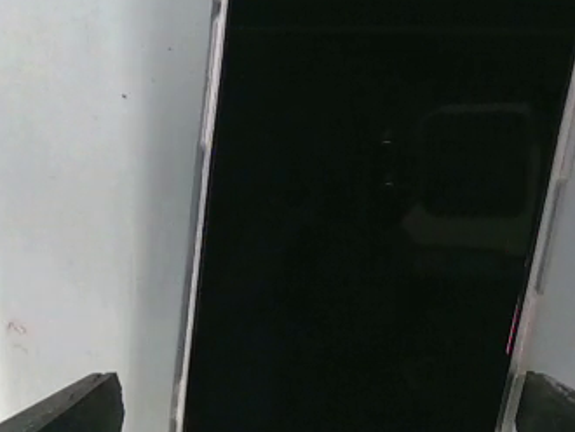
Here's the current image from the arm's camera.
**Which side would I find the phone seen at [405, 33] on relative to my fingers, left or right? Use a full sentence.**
The lateral correction needed for the phone seen at [405, 33] is to the right.

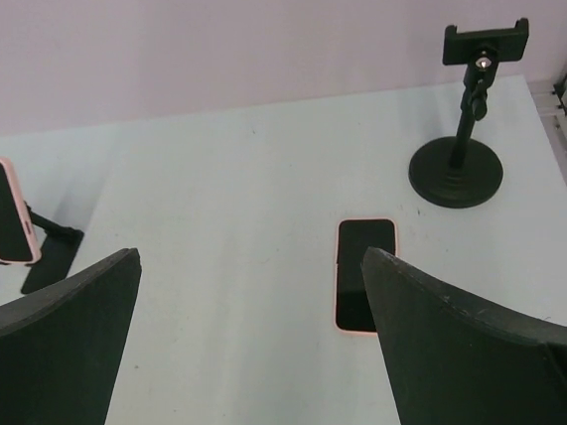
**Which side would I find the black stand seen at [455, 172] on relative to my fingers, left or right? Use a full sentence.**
The lateral correction needed for the black stand seen at [455, 172] is to the right.

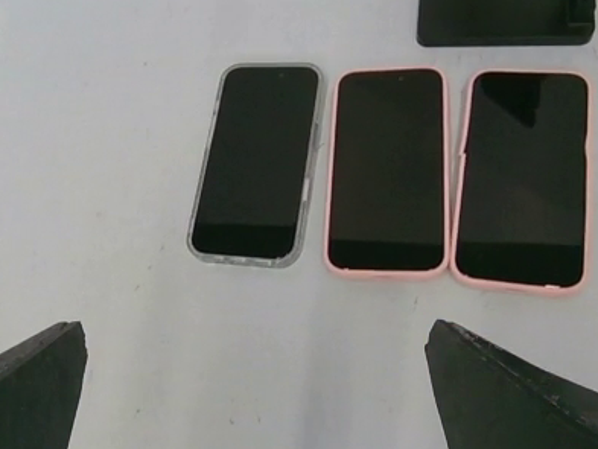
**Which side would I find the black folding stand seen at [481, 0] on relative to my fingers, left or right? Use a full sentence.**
The lateral correction needed for the black folding stand seen at [481, 0] is to the right.

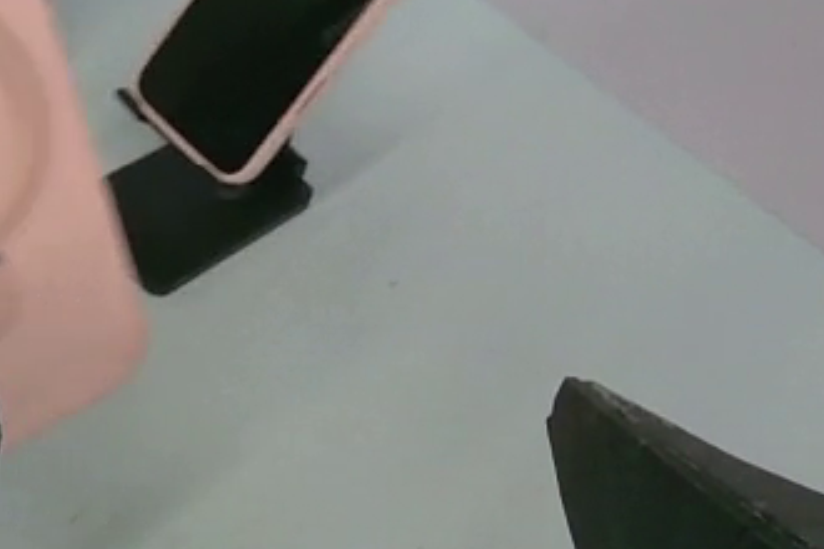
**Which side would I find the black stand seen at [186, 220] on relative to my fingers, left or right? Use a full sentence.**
The lateral correction needed for the black stand seen at [186, 220] is to the left.

